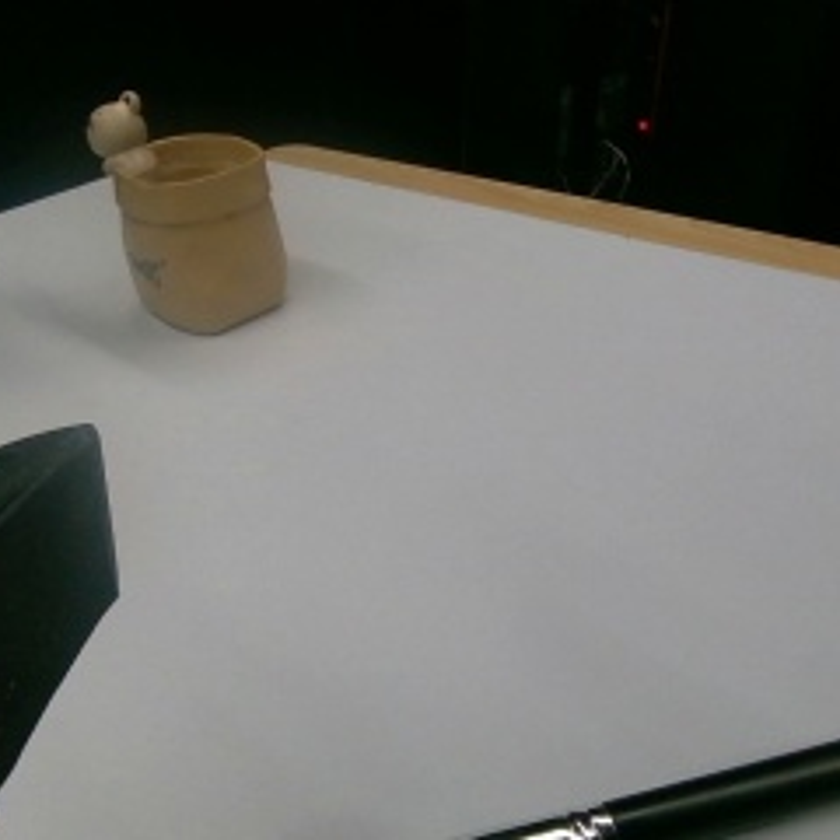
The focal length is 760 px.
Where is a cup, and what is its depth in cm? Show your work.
Position in the image: (197, 239)
Edges: (128, 250), (275, 217)
Apparent span = sqrt((275 - 128)**2 + (250 - 217)**2) = 151 px
True span ~ 7.1 cm
Distance = focal length * true span / apparent span = 760 * 7.1 / 151 = 35.7 cm
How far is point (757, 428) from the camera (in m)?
0.282
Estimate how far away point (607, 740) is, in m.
0.184
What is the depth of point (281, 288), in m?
0.385
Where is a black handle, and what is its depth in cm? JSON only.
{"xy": [740, 789], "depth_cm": 15.9}
